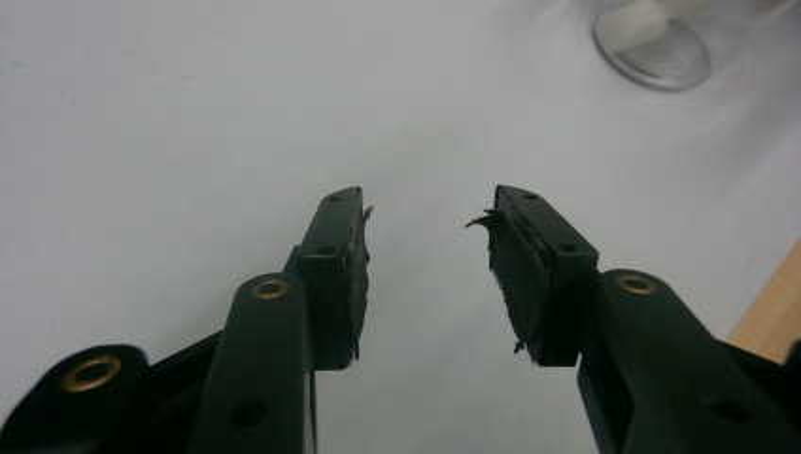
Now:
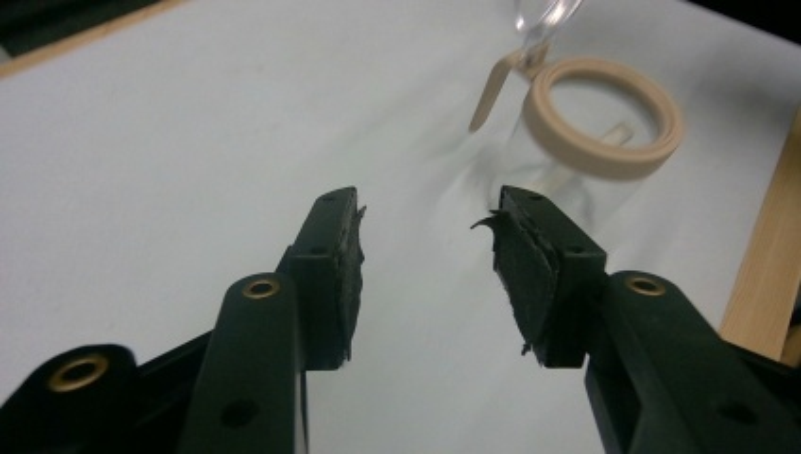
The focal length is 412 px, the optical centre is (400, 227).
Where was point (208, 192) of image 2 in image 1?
out of view
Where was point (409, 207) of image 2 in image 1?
[505, 20]
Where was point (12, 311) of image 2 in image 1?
[94, 46]
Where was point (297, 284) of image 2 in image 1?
on the gripper
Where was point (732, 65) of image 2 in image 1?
out of view
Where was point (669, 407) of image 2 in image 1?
on the gripper
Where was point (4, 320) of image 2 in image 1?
[87, 53]
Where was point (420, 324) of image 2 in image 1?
[505, 131]
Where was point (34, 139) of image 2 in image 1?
out of view
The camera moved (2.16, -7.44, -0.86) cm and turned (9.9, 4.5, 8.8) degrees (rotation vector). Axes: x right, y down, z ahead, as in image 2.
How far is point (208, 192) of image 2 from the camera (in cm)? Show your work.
Match in image 1: out of view, so can't triangulate
Estimated depth ≈ 26.9 cm
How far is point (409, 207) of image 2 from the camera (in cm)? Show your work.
Match in image 1: (505, 20)
Lens distortion: small
With the camera's turn undone = (505, 20) rotated by (-9.9, -4.5, -8.8) degrees = (440, 95)
Parallax in y = 95 − 207 = -112 px
Pixels from centre = 95 − 227 = -132 px
Depth = (focal length × move down − pixels from centre × move ahead) / parallax = (412 × (-7.44) − (-132) × (-0.86)) / (-112) = (-3065.28 − 113.52) / (-112) = -3178.8 / (-112) = 28.4 cm
